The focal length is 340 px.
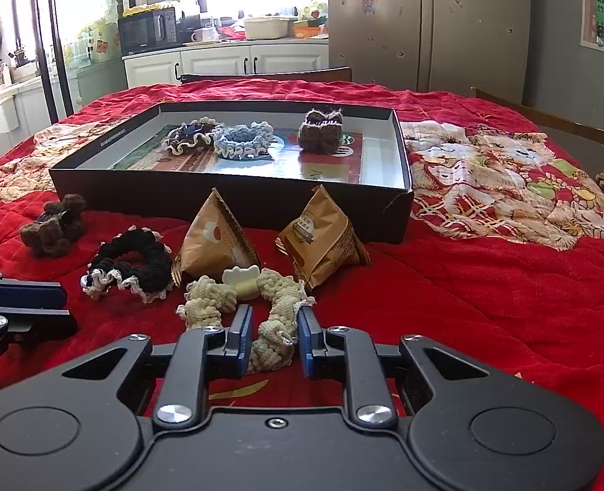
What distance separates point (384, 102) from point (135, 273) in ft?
1.686

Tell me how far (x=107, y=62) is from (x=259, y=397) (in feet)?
8.075

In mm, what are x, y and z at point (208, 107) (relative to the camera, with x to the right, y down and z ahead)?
(-121, -182, 411)

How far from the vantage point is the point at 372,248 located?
22.6 cm

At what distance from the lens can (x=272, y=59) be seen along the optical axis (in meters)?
1.664

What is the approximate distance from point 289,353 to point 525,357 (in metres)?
0.129

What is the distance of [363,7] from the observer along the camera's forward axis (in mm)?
1139

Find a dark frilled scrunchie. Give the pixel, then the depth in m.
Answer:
(189, 136), 0.349 m

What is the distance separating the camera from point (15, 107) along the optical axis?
6.170 feet

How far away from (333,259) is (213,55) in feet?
6.321

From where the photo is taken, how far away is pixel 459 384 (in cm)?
6.4

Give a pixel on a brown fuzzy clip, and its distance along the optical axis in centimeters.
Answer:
(321, 130), 32.6 centimeters

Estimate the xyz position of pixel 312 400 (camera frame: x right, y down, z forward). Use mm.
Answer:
(5, 68, 139)

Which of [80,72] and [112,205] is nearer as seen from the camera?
[112,205]

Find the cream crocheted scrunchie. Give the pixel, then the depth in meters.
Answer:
(278, 310), 0.144 meters

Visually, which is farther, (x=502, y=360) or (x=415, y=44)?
(x=415, y=44)

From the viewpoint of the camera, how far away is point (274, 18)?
5.355 ft

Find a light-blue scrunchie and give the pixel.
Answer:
(243, 140)

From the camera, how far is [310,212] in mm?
197

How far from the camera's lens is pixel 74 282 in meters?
0.194

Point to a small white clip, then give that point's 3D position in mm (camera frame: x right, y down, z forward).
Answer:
(242, 282), at (-31, 19, 173)

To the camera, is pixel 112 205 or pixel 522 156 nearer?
pixel 112 205
